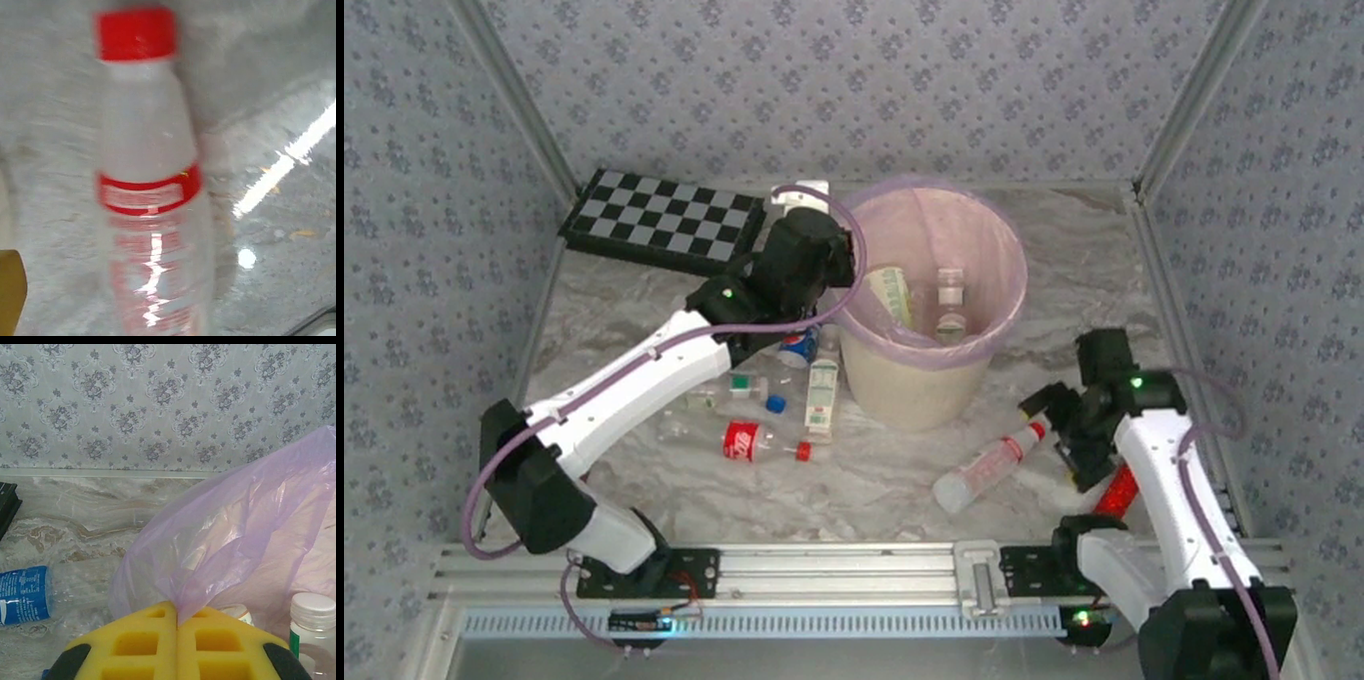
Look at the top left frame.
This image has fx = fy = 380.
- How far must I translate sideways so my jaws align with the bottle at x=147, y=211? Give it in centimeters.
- Should be 2.1 cm left.
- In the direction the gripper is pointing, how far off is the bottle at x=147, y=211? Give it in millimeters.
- Still 48 mm.
